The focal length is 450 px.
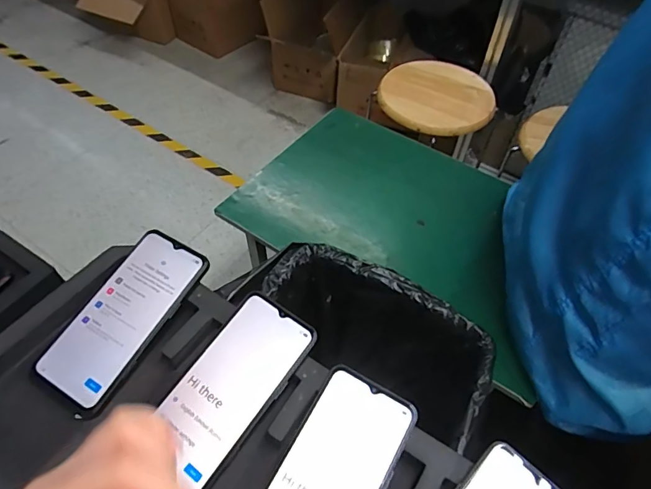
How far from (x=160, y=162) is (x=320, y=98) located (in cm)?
67.4

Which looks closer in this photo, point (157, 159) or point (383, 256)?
point (383, 256)

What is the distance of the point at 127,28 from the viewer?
2029 mm

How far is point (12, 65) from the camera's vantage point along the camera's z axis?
208.2cm

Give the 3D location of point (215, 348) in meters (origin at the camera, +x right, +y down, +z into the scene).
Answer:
(-0.093, 0.088, 0.380)

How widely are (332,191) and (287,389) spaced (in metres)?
0.539

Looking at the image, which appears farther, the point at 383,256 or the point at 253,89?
the point at 253,89

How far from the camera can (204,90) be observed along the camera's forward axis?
1863 millimetres

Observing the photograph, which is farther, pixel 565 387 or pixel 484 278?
pixel 484 278

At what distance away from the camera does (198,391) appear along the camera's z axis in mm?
364

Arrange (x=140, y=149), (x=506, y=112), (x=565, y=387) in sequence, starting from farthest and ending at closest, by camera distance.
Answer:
(x=140, y=149) > (x=506, y=112) > (x=565, y=387)

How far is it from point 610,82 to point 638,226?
15.2 cm

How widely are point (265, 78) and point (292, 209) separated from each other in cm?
123.5

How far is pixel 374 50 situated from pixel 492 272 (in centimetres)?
131.5

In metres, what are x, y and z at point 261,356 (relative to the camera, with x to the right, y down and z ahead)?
(-0.054, 0.094, 0.376)

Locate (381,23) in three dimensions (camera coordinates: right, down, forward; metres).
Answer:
(0.217, -0.851, 1.729)

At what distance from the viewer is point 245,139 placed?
1.666 m

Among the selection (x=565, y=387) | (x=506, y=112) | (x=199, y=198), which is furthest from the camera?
(x=199, y=198)

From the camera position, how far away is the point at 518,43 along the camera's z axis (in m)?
1.203

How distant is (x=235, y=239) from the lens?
1.408 metres

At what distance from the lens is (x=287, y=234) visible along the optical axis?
31.74 inches

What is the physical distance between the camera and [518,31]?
1180mm

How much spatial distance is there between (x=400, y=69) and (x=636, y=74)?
881 millimetres
